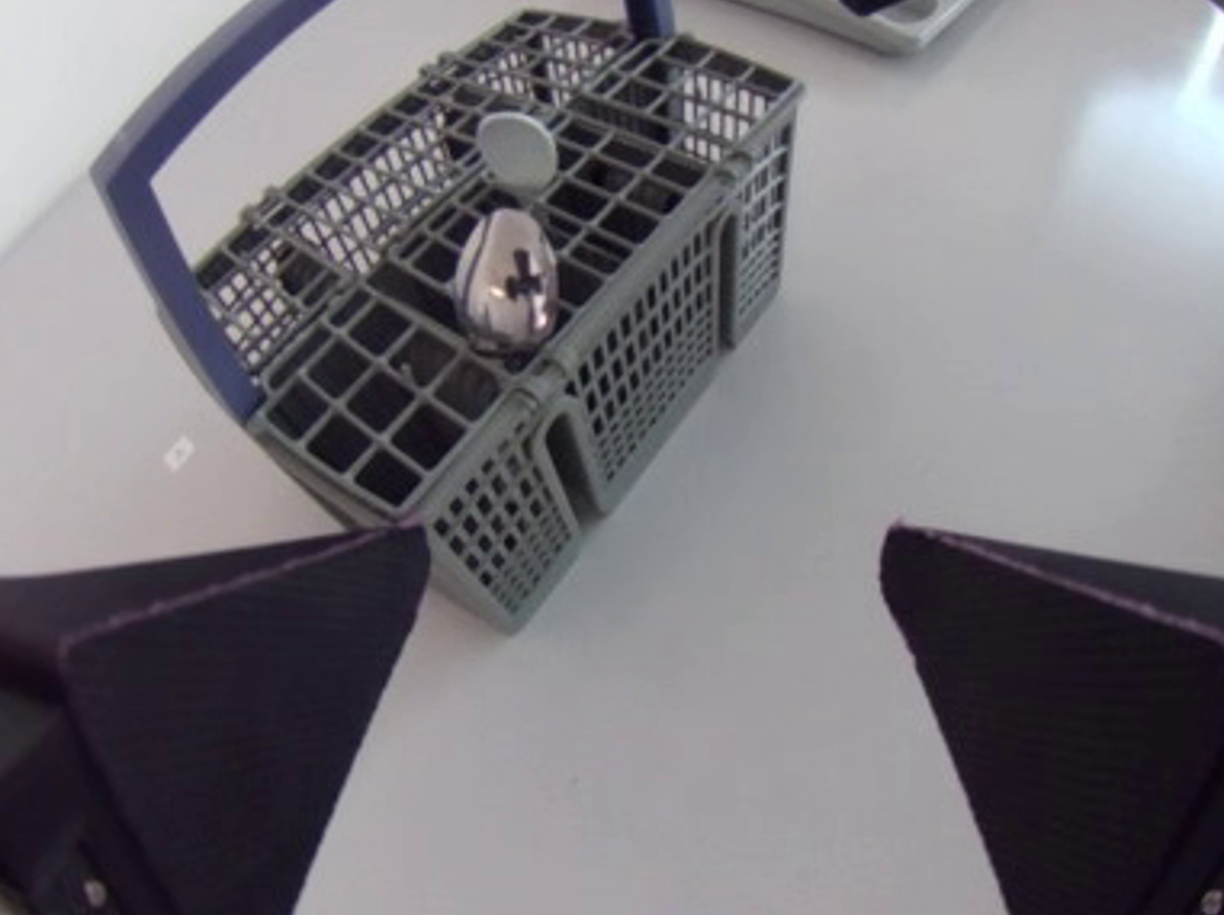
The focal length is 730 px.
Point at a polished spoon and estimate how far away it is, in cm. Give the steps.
Location: (499, 271)
Edges: (504, 210), (504, 348)
Span in pixels = 348 - 210 = 138 px
Real span ~ 3.7 cm
Depth = focal length * real span / span in pixels = 730 * 3.7 / 138 = 19.6 cm
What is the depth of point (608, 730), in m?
0.244
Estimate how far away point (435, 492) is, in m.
0.175
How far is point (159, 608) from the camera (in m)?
0.045
